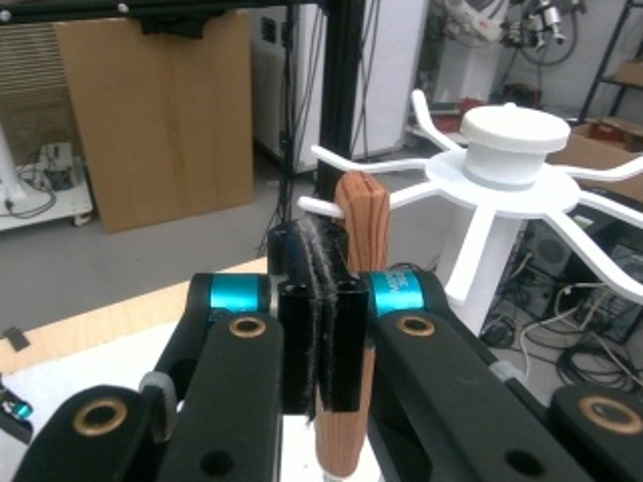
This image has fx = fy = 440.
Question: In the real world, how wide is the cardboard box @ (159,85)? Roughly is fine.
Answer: Probably around 0.7 meters.

